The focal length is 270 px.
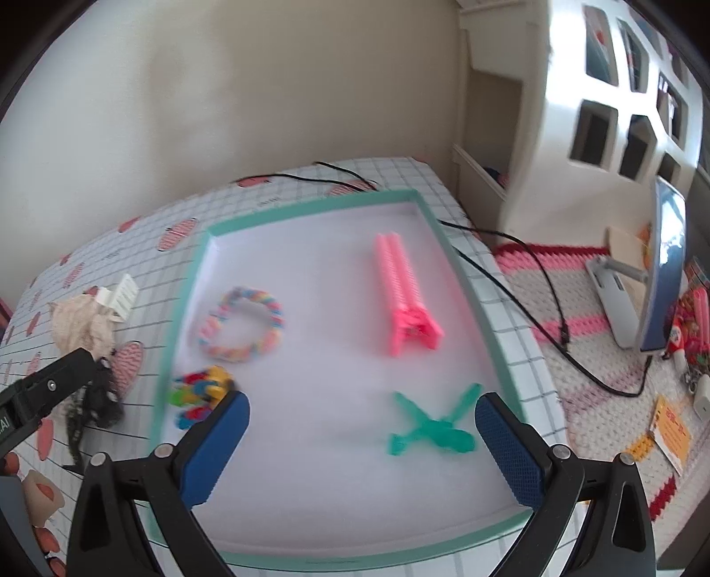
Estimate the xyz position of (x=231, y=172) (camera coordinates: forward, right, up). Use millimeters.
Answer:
(432, -247, 270)

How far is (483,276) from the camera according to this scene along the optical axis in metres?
0.226

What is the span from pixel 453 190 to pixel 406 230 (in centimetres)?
30.5

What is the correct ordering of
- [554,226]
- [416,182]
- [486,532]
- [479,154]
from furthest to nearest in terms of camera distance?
[479,154]
[416,182]
[554,226]
[486,532]

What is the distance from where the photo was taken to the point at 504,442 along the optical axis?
0.250 feet

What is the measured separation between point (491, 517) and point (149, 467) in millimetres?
169

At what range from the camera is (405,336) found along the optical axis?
7.44 inches

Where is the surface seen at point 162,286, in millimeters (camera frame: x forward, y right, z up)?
(252, -226, 30)

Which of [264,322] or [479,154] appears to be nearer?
[264,322]

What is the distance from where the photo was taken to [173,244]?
0.300m

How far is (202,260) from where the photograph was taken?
23.7 centimetres

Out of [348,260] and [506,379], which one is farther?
[348,260]

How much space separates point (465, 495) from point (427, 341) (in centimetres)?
10.5

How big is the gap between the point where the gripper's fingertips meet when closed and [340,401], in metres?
0.045

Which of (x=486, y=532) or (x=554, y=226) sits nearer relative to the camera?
(x=486, y=532)

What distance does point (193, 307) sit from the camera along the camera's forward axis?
21.4 cm

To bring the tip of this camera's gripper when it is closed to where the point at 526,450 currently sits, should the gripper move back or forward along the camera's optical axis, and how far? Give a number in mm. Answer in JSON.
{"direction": "back", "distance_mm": 66}

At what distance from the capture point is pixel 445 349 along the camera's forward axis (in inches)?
7.22

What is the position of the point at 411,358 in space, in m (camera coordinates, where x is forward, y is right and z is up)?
(0.181, 0.035, -0.031)

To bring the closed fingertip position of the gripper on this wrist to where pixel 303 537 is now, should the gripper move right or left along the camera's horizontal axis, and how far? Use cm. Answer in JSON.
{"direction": "left", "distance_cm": 3.4}

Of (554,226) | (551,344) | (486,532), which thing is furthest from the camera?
(554,226)

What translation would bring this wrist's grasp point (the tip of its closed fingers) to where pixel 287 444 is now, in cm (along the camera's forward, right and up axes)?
(2.3, -4.6, -4.5)

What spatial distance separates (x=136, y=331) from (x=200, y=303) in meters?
0.092

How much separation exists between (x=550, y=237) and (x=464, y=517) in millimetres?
273

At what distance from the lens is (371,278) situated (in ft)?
0.741

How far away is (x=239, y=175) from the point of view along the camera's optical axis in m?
0.439

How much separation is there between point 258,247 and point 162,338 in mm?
134
